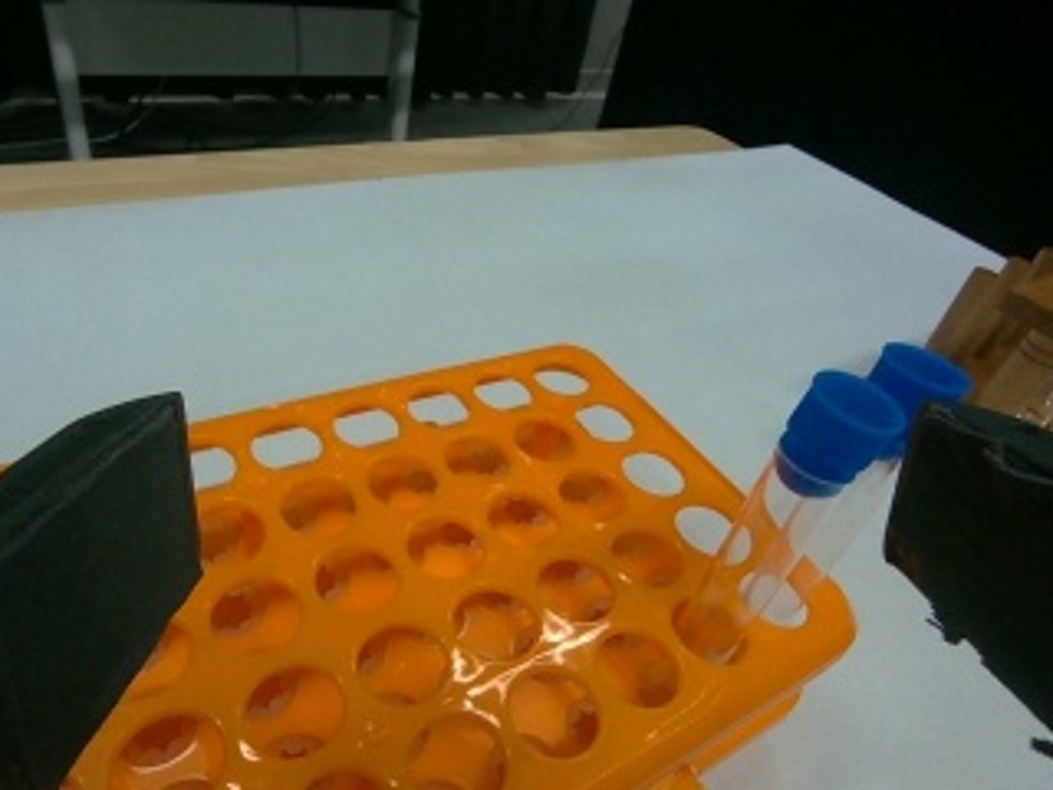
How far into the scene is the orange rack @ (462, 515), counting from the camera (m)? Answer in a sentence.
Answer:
From where the picture was taken, the orange rack @ (462, 515) is about 0.178 m away.
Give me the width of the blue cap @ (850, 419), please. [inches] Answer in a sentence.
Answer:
A gripper closing on the blue cap @ (850, 419) needs an opening of about 0.6 in.
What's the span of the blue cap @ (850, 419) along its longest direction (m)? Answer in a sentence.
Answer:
The overall length of the blue cap @ (850, 419) works out to 0.024 m.
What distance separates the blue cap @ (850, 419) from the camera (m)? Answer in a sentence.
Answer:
From where the picture was taken, the blue cap @ (850, 419) is about 0.119 m away.
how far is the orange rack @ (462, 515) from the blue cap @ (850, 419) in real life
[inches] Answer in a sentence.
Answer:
The blue cap @ (850, 419) and the orange rack @ (462, 515) sit about 3.6 in from each other.
